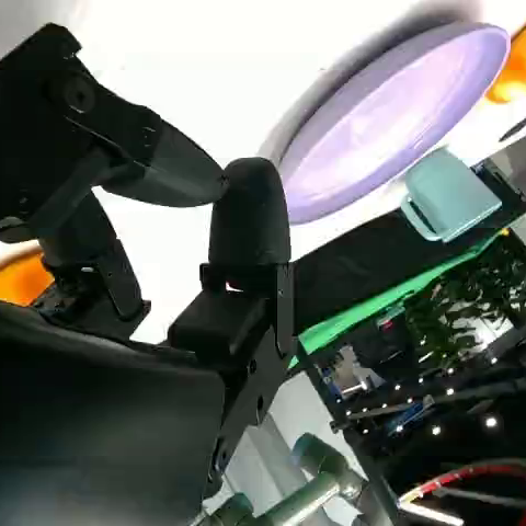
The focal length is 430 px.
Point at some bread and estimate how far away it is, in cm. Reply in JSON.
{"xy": [13, 276], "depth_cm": 23.8}
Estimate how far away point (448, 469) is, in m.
4.445
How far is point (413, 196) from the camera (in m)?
0.527
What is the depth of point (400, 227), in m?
1.005
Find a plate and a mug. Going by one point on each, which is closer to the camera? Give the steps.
Plate: pixel (395, 110), depth ≈ 33.5 cm
Mug: pixel (445, 198), depth ≈ 49.8 cm
Compare the depths: 33.5 < 49.8
Closer to the camera: plate
